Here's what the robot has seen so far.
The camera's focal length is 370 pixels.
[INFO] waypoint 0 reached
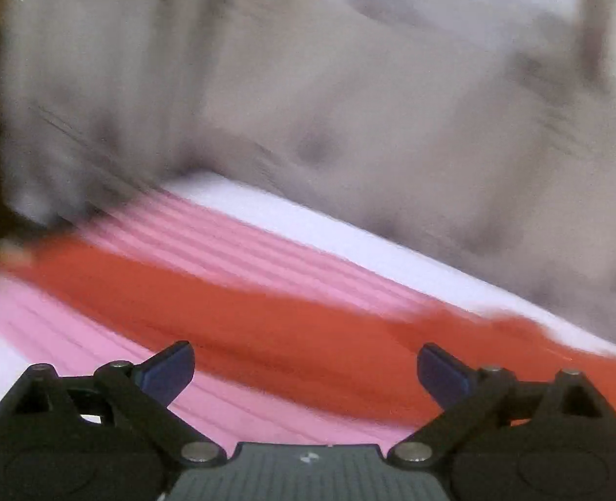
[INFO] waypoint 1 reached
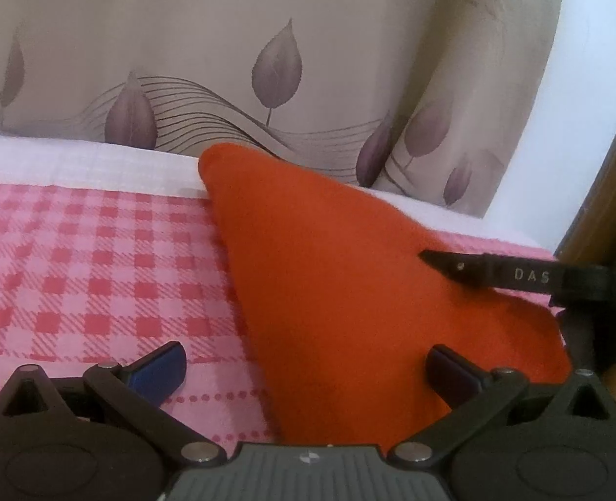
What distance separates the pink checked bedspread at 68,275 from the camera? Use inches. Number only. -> 6.4
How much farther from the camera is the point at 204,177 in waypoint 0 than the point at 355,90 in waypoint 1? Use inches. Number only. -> 6.4
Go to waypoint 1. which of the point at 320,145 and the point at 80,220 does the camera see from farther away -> point at 320,145
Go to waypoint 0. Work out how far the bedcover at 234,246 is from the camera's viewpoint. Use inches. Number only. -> 15.0
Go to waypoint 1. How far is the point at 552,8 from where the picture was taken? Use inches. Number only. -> 14.0
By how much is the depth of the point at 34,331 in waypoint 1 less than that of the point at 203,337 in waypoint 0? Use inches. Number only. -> 4.8
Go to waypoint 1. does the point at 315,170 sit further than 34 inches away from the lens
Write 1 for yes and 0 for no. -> 0
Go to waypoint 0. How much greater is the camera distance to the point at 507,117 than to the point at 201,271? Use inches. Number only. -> 1.9
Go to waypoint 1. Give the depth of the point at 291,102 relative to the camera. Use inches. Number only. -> 13.9
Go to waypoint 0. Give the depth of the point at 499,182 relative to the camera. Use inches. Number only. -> 15.9
